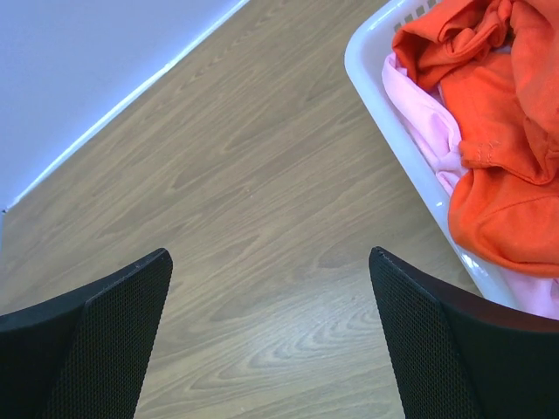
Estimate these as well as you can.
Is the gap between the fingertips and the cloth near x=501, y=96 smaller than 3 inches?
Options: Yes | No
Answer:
No
